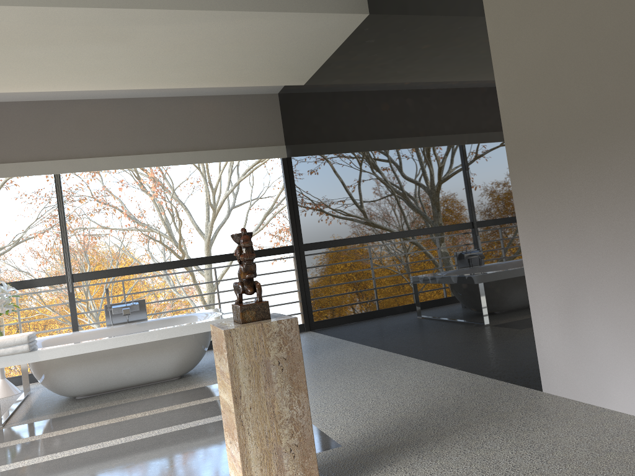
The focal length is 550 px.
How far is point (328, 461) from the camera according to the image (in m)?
2.47

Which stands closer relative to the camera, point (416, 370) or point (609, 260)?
point (609, 260)

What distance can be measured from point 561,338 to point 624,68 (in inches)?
53.6

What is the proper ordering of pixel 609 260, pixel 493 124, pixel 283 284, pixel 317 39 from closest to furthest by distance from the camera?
pixel 609 260 → pixel 493 124 → pixel 317 39 → pixel 283 284

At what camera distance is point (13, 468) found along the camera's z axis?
9.83 ft

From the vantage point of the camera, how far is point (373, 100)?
4.53 metres

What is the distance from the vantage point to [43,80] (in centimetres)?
487

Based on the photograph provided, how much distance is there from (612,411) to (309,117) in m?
4.23

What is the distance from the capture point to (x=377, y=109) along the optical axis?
4484 millimetres

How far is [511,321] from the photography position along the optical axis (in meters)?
3.22

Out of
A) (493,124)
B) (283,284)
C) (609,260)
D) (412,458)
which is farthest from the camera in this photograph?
(283,284)

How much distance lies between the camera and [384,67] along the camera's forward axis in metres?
4.30

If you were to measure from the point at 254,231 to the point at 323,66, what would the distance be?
15.3 meters

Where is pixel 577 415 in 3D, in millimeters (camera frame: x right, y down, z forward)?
(1234, 869, 2609)

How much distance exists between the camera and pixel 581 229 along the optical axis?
8.75 feet

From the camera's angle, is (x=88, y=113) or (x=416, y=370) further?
(x=88, y=113)

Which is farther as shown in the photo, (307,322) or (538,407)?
(307,322)

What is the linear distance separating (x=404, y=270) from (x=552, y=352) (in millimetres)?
1568

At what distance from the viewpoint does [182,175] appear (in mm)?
8400

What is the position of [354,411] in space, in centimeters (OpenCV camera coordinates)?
(21, 103, 316)

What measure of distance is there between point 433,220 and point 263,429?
2.27 m

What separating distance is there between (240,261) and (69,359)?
9.38 ft

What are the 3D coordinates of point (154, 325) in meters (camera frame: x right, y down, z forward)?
(-1.62, 0.93, 5.47)
